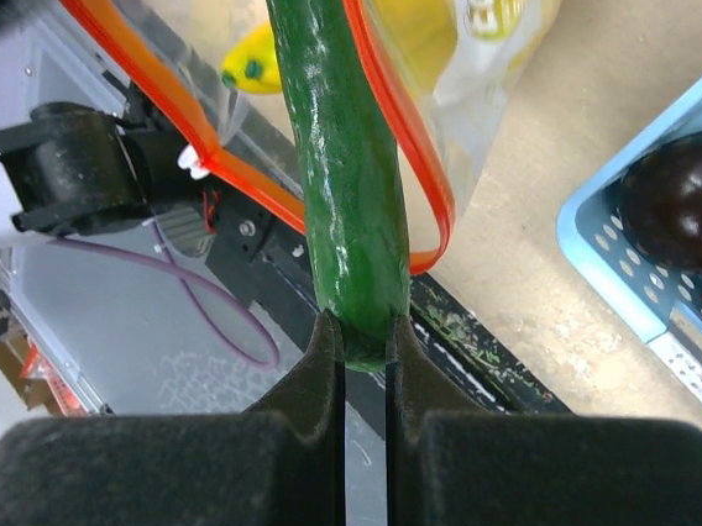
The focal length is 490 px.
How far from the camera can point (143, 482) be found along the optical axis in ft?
0.105

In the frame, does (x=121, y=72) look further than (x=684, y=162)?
Yes

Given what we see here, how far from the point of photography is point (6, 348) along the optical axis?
83.52 inches

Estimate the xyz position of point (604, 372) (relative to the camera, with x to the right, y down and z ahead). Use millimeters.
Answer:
(155, 67, 288)

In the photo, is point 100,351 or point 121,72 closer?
point 121,72

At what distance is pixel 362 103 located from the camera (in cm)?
12.3

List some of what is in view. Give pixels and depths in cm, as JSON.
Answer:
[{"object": "long green cucumber", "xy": [345, 153], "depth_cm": 12.5}, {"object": "dark round fruit", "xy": [697, 204], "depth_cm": 18.5}]

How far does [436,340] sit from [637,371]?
13.0 cm

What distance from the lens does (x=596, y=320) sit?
0.282 m

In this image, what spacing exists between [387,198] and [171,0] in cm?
38.1

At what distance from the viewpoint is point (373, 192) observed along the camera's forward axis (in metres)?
0.129

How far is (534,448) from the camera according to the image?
3.2 cm

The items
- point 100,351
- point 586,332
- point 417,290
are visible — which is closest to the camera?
point 586,332

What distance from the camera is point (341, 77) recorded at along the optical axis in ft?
0.395

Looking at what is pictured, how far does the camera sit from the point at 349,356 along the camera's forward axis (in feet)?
0.347

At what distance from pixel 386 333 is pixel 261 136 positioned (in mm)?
311

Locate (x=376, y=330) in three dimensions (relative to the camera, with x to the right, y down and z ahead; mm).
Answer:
(7, 19, 135)

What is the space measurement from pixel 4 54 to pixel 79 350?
0.399m
